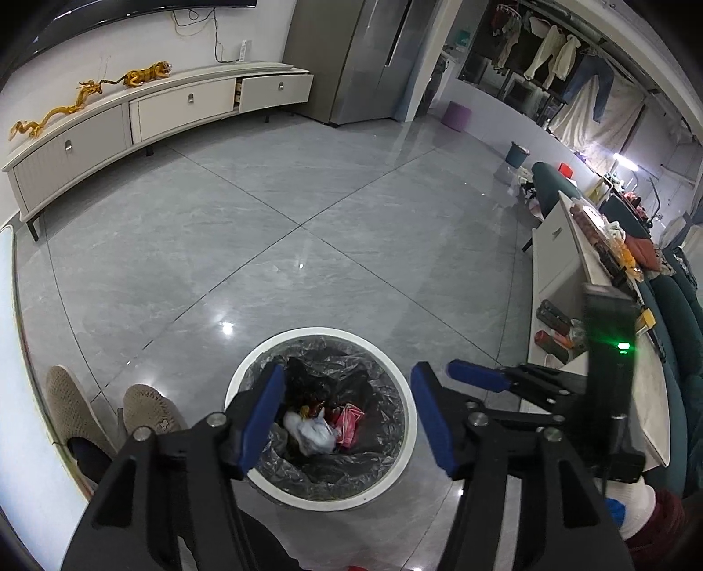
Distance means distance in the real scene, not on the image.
The distance separating pixel [379, 88] and pixel [427, 233] is roughly 1439 mm.
The distance from the camera to pixel [378, 477] is 280 mm.
The Euclidean distance from pixel [457, 246] to pixel [378, 477] measures 1005 mm.
Of pixel [400, 124] and pixel [457, 246], the more remote from the camera is pixel [400, 124].
Between pixel [420, 69] and pixel [400, 124], the distance is 611 mm.
When pixel [440, 412] and pixel [379, 88] are compared by distance to the camera, the closer is pixel [440, 412].
